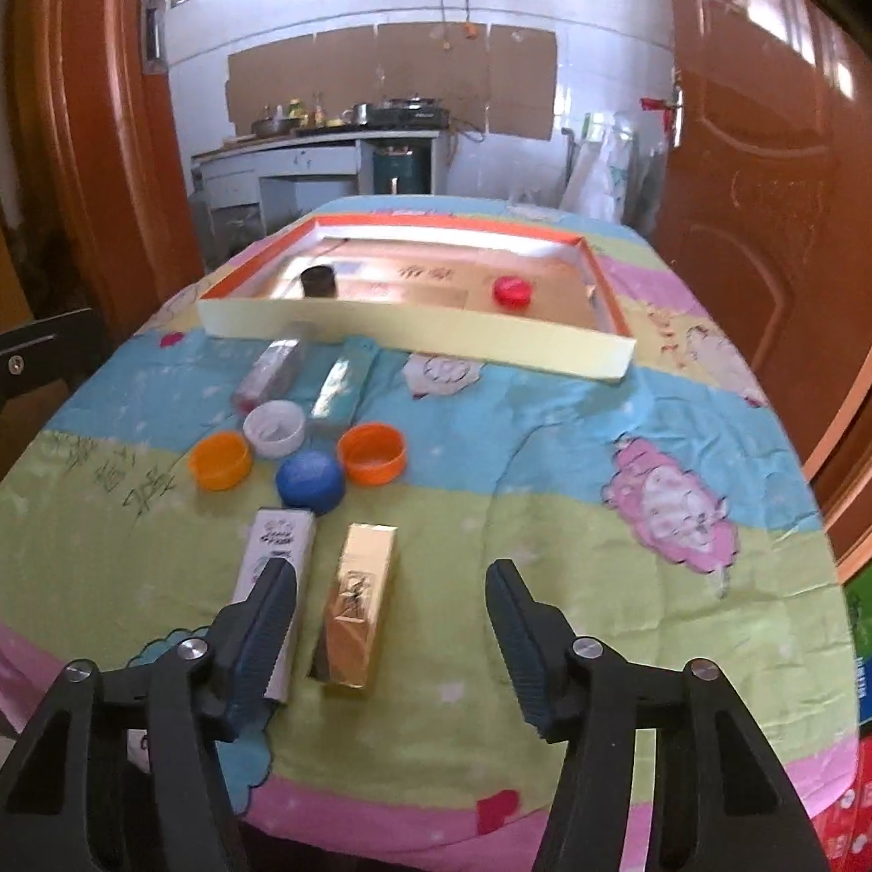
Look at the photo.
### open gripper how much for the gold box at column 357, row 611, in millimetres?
18 millimetres

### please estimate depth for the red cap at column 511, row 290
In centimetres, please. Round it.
28 centimetres

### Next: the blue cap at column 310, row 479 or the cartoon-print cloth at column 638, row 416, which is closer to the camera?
the blue cap

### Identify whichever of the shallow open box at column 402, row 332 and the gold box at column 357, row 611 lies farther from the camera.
the shallow open box

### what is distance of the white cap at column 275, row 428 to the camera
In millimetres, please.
201 millimetres

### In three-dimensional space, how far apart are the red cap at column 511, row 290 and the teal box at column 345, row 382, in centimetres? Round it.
15 centimetres

